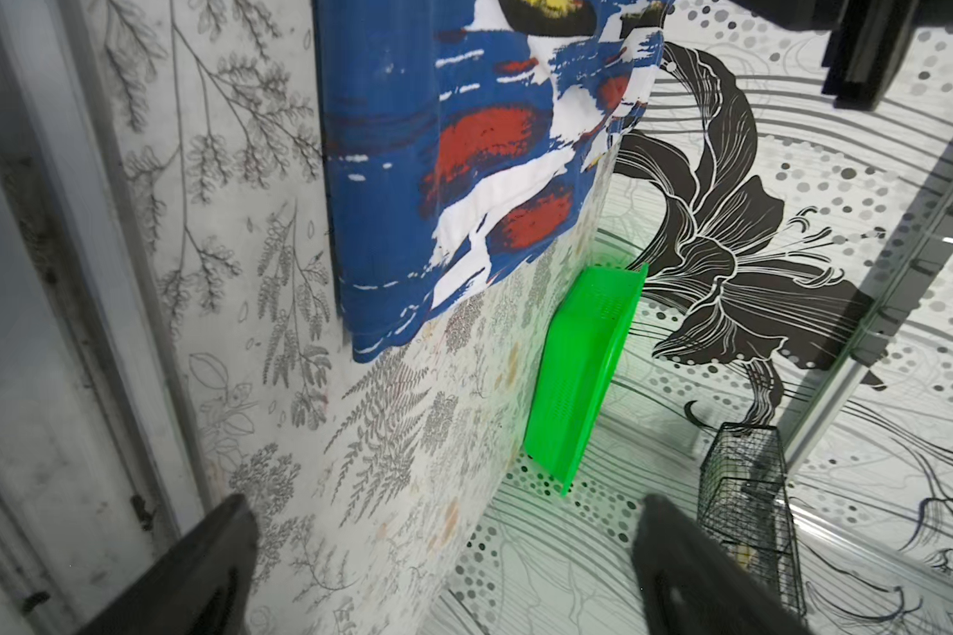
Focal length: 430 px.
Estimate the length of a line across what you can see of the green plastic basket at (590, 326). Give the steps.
True size ≈ 34.5 cm
Edges: (541, 465), (609, 268)
Size in pixels = √((609 − 541)² + (465 − 268)²) = 208 px
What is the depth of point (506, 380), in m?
0.526
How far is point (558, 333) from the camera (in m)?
0.657
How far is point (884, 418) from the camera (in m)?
0.694
